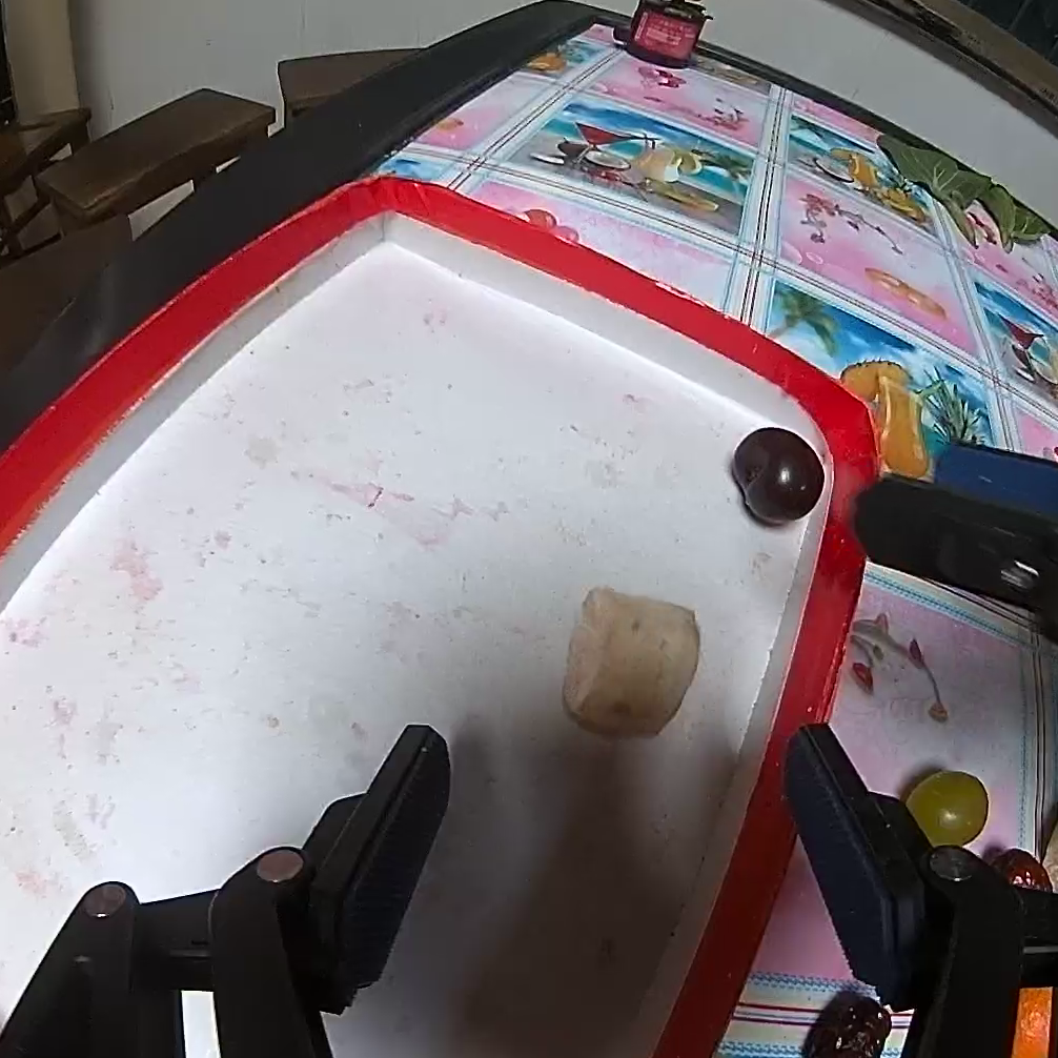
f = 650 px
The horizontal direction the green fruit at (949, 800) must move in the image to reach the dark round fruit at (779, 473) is left.
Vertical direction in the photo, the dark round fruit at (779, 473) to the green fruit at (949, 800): down.
